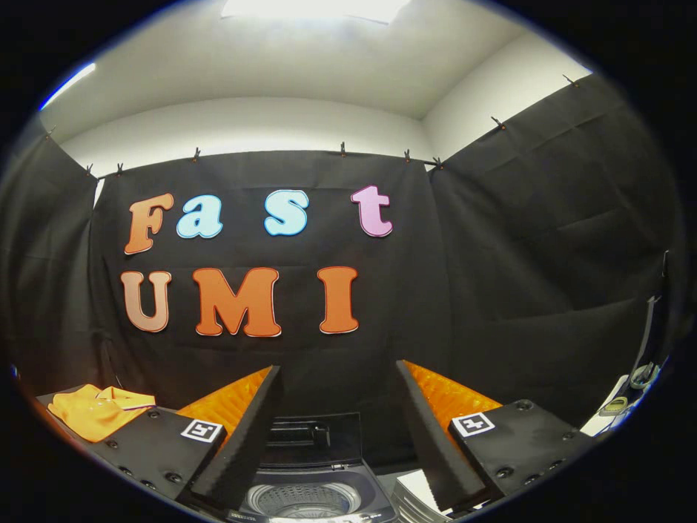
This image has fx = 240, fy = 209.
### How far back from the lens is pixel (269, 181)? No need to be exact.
Approximately 1.09 m

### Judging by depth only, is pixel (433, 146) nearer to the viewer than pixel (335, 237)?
No

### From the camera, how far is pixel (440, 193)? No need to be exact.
Approximately 1.30 m

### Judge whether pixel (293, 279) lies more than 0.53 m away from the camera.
Yes

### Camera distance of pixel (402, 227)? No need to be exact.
Approximately 1.15 m

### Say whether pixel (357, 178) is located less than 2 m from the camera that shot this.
Yes

